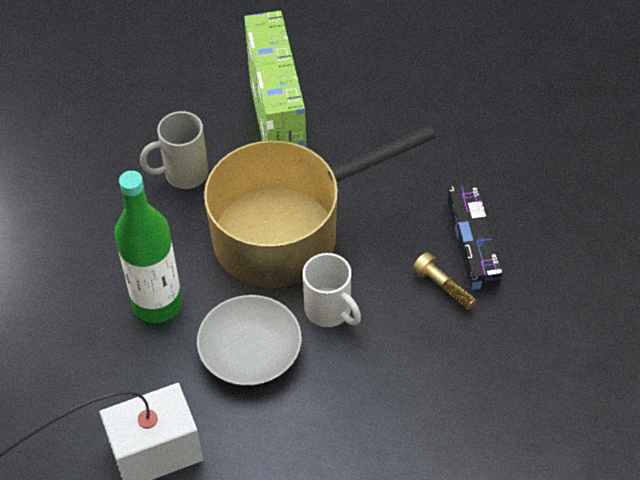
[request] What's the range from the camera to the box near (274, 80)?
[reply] Roughly 2.02 m from the viewpoint.
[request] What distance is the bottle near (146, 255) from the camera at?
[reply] I'd say 1.81 m.
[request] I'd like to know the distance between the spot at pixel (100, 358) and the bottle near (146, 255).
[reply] Roughly 0.21 m.
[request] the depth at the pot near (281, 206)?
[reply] The depth is 2.08 m.
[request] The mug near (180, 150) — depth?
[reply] It's about 2.03 m away.
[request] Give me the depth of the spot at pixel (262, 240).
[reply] The camera is 2.04 m from the spot at pixel (262, 240).
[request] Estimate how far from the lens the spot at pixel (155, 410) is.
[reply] It's about 1.76 m away.
